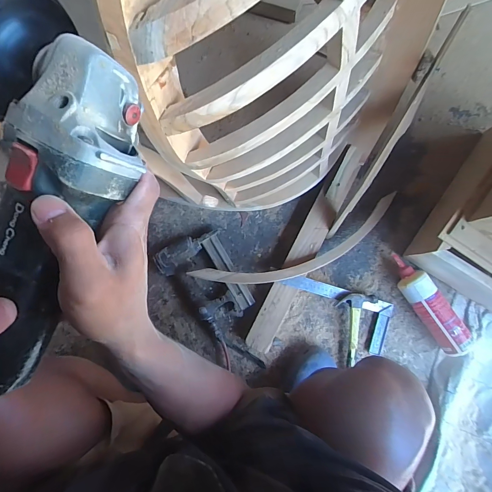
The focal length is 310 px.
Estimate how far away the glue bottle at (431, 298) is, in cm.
68.4
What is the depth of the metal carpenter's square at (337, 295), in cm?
73.1
